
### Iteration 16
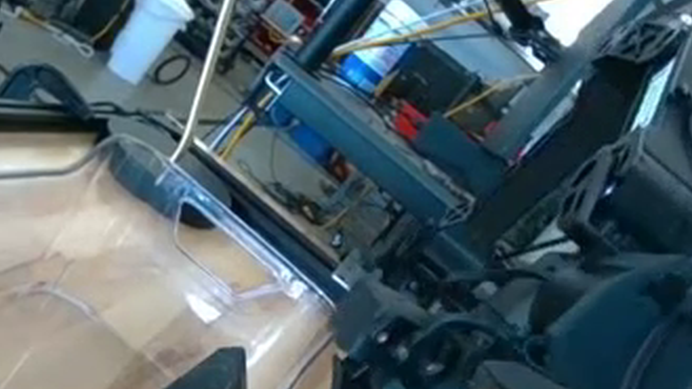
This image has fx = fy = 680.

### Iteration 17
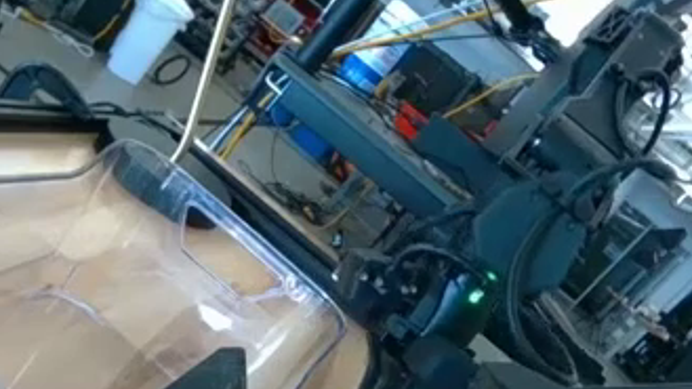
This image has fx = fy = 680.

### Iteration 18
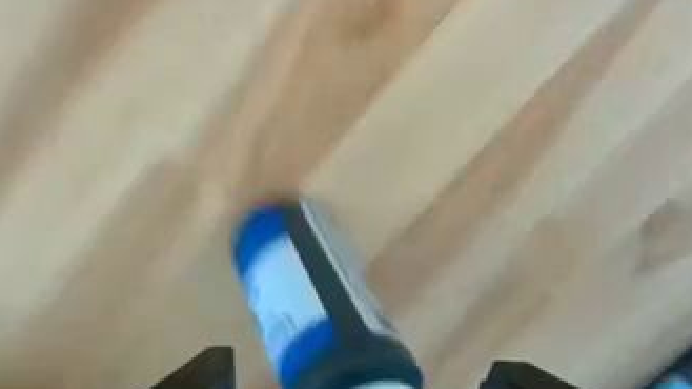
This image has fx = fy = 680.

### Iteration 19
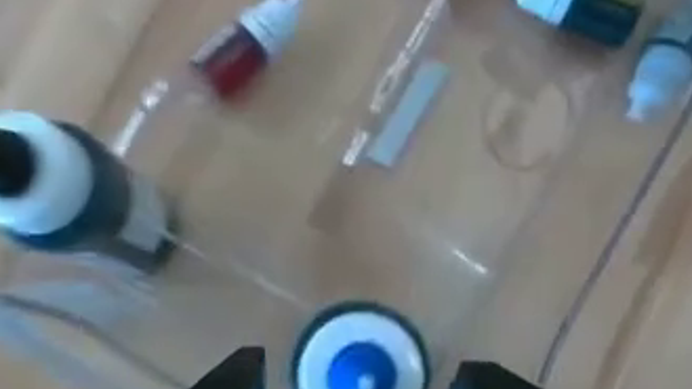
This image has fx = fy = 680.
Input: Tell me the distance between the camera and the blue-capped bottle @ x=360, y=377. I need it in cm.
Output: The camera is 24.1 centimeters from the blue-capped bottle @ x=360, y=377.
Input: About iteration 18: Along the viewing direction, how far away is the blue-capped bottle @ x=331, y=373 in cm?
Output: That's 17.0 centimeters.
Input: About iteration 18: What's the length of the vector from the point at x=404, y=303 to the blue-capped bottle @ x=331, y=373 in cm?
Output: Straight line: 12.8 centimeters.
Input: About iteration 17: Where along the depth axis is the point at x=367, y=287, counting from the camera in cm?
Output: Roughly 45.8 centimeters.
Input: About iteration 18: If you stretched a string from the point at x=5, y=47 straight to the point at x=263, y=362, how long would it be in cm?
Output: The distance is about 15.7 centimeters.
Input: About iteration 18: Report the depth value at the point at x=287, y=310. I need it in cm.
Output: The depth is 19.5 centimeters.
